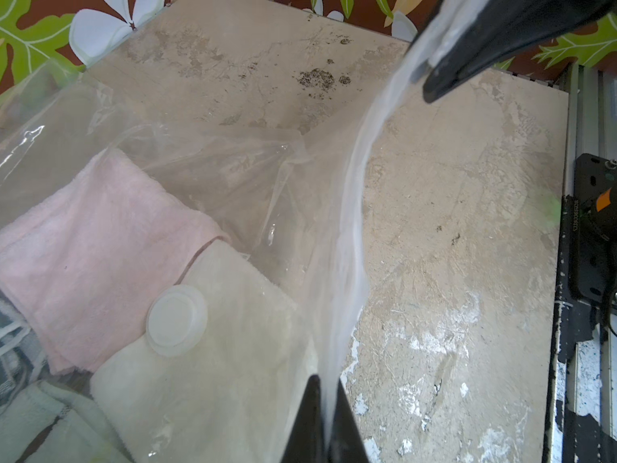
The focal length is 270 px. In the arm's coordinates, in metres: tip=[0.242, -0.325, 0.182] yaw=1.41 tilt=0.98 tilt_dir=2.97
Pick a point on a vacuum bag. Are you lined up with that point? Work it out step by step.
Vacuum bag: at (193, 138)
Spot straight below the gripper: (324, 395)
Error right in the image ≈ -0.179 m
Error up in the image ≈ 0.286 m
Image right, in the arm's axes = (cos(yaw), sin(yaw)) = (cos(1.41), sin(1.41)) = (0.160, 0.987)
Image up, in the arm's axes = (-sin(yaw), cos(yaw)) = (-0.987, 0.160)
Move = error right × image right + error up × image up = -0.179 × (0.160, 0.987) + 0.286 × (-0.987, 0.160) = (-0.311, -0.131) m
Target = tip + move = (0.242, -0.325) + (-0.311, -0.131) = (-0.069, -0.456) m
Length of the move = √((-0.311)² + (-0.131)²) = 0.337 m
Lined up (within 0.02 m)? 0.337 ≥ 0.02, so no
